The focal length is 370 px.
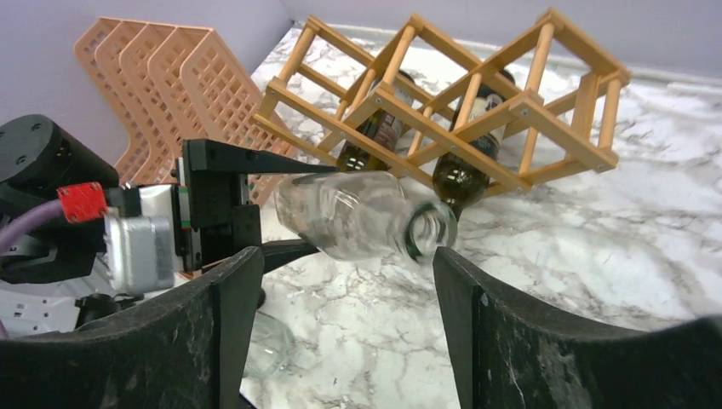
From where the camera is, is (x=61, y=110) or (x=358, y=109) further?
(x=61, y=110)

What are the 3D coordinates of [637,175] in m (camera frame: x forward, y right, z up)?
(0.505, 0.379, 0.043)

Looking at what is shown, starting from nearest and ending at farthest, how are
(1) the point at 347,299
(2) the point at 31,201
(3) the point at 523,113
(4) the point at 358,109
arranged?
(2) the point at 31,201
(3) the point at 523,113
(4) the point at 358,109
(1) the point at 347,299

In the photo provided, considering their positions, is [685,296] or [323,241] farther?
[685,296]

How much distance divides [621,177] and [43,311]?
2.616 ft

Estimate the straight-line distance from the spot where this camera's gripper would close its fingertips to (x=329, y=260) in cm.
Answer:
45.4

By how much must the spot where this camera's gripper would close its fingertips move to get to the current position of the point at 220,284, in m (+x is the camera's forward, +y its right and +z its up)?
(-0.046, -0.035, -0.003)

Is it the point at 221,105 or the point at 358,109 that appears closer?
the point at 358,109

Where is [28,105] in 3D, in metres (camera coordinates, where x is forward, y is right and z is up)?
(0.621, -0.568, 0.173)

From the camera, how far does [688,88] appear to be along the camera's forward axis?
54.3 centimetres

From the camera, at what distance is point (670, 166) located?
0.497 meters

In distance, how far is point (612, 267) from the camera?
1.515ft

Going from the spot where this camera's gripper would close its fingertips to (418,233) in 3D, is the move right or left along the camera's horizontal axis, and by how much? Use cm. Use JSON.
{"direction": "right", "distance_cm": 3.6}

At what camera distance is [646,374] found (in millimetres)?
43

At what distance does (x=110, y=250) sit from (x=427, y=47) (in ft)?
2.343

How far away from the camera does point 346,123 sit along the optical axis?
487mm

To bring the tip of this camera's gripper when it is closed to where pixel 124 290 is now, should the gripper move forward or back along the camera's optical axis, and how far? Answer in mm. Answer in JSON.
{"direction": "forward", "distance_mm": 48}

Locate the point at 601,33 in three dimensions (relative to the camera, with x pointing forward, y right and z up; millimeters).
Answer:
(573, 375, 272)

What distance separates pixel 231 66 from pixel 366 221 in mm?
438

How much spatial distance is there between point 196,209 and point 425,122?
26.2 centimetres

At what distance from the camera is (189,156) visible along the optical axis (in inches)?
9.73

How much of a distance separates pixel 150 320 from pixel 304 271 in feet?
1.748

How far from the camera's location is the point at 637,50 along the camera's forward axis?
566mm

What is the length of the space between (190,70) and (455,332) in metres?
0.516

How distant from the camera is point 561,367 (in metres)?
0.055

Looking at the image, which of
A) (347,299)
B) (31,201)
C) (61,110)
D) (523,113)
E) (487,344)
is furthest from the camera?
(61,110)

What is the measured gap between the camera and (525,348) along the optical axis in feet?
0.220
